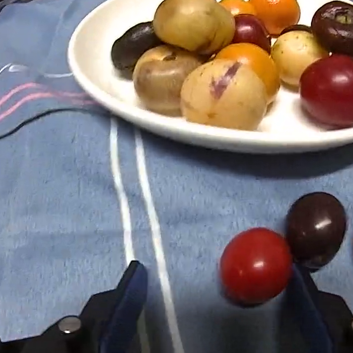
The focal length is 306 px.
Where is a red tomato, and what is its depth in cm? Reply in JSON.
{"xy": [255, 266], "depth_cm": 10.3}
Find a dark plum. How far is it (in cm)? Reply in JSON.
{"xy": [315, 230], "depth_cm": 11.0}
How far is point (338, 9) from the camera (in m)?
0.150
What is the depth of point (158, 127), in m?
0.132
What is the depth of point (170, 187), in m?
0.143
